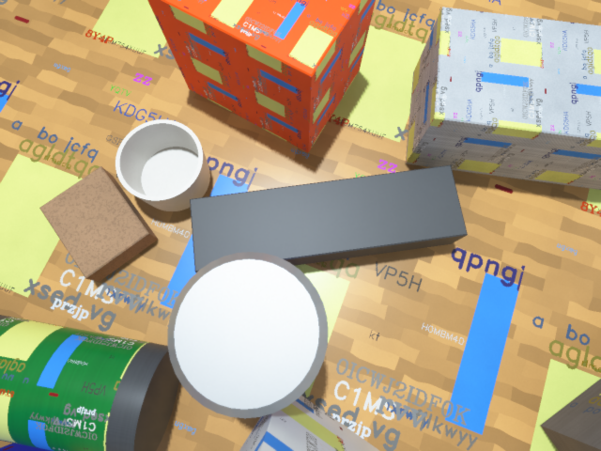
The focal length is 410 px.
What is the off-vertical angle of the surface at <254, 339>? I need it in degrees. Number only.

90

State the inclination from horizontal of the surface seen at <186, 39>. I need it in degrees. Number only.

90

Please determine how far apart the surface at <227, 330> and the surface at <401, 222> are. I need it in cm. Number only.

14.8

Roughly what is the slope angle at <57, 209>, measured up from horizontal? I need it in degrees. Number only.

0

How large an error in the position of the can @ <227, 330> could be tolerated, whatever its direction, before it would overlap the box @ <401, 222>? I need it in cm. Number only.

0.9

